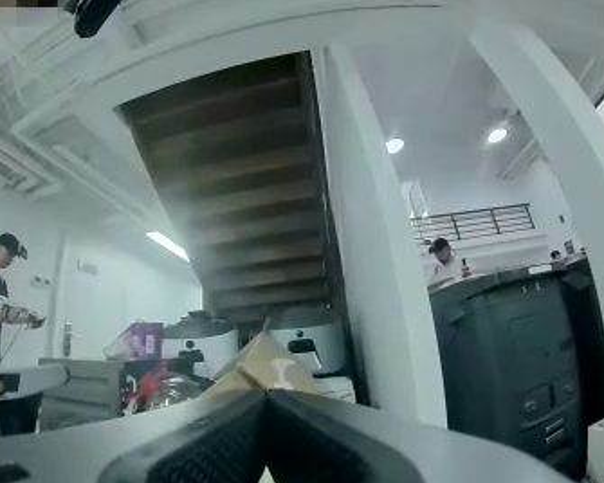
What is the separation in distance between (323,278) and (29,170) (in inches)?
111.75

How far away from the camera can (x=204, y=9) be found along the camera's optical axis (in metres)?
1.266

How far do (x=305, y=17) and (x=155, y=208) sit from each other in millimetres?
2507

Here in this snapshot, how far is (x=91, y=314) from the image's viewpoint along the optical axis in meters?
2.477

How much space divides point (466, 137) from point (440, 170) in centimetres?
123.0

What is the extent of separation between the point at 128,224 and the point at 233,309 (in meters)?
1.750

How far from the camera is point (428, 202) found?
273.48 inches

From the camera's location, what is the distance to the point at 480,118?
4.989m

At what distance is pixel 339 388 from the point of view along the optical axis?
1.180 metres

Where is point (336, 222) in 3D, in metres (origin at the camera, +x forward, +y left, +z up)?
(2.669, -0.336, 0.186)

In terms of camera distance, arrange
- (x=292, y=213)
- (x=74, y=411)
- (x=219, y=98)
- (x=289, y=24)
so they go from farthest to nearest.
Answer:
(x=292, y=213)
(x=219, y=98)
(x=289, y=24)
(x=74, y=411)

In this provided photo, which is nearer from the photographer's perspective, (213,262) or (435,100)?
(213,262)

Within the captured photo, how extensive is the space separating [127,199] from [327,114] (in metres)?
2.075

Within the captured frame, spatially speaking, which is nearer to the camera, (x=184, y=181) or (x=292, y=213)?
(x=184, y=181)

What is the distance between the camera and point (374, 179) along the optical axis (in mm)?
1044

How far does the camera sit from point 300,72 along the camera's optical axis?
1.608 meters

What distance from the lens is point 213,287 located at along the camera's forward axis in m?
2.729

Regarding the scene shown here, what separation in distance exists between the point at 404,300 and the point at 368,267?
524 mm

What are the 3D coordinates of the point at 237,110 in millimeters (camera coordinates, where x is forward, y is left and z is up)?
(1784, 440, 925)

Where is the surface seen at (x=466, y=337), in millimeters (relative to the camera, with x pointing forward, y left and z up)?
(923, -621, -352)

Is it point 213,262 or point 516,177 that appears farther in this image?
point 516,177

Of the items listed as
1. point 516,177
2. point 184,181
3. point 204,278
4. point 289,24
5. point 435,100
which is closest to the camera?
point 289,24

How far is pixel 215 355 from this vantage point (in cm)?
156.9
